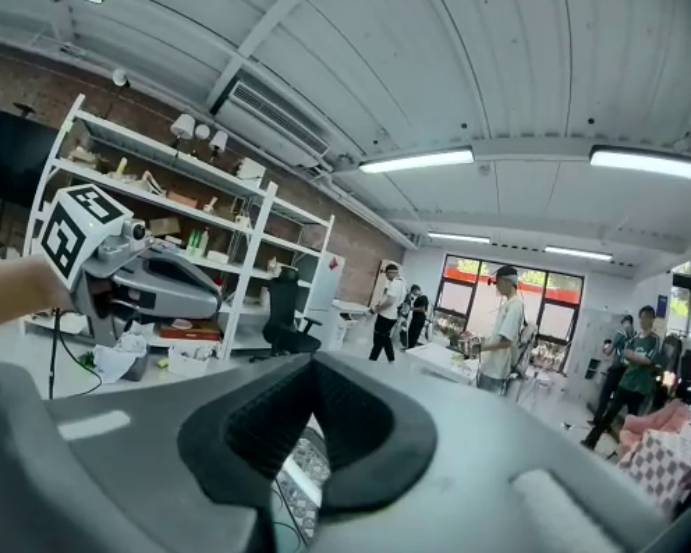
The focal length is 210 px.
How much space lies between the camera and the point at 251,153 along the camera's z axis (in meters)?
2.233

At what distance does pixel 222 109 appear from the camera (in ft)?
4.881

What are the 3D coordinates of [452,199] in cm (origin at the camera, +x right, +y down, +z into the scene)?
(173.8, -118.2, 311.5)

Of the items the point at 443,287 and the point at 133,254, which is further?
the point at 443,287

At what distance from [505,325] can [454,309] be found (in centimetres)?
395.8

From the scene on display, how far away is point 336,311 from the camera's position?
3.409 m

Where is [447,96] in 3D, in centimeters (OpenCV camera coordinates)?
(89.4, -141.8, 130.1)

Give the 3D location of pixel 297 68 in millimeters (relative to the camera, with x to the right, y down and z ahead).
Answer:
(-353, -1773, 1268)

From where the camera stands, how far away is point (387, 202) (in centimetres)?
397.1

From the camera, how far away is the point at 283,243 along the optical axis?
225.3 cm

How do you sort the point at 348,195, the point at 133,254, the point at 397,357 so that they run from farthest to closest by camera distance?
the point at 397,357, the point at 348,195, the point at 133,254

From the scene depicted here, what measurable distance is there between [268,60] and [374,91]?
97.6cm

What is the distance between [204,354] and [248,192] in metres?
1.659

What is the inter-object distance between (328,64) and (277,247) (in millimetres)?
2250

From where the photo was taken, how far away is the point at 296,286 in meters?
2.450

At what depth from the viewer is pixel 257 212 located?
2.485m

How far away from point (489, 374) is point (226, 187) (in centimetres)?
303.1

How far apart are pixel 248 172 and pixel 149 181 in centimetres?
93.3

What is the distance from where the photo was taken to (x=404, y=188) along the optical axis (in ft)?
10.486

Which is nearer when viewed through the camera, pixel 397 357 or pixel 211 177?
pixel 211 177

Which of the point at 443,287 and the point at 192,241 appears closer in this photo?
the point at 192,241

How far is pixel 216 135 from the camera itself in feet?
4.725

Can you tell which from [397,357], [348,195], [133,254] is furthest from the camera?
[397,357]
